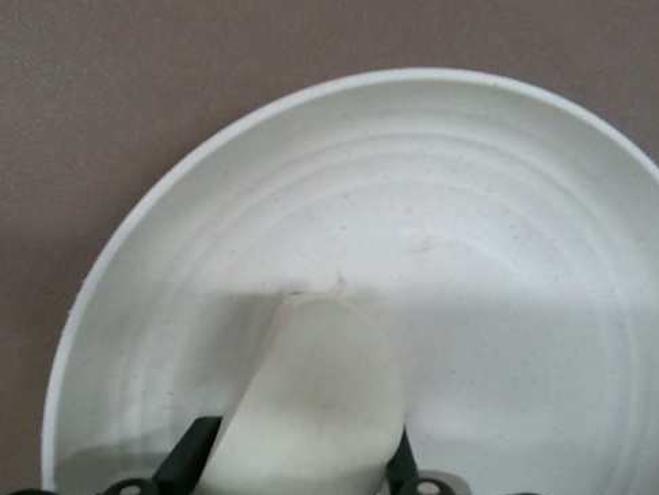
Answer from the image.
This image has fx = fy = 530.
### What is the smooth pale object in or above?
A round white dish

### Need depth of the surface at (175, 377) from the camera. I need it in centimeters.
14.4 cm

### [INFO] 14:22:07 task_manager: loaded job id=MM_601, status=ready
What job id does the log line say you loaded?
The job id is MM_601.

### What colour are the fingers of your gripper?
They are black.

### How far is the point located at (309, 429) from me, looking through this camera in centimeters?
12.2 cm

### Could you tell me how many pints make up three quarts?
Six pints

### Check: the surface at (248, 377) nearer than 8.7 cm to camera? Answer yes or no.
No

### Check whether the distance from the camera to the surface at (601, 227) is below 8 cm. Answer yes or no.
No

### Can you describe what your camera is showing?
A smooth, pale cream object sits between my gripper's fingers, over a round white dish on a brown surface.

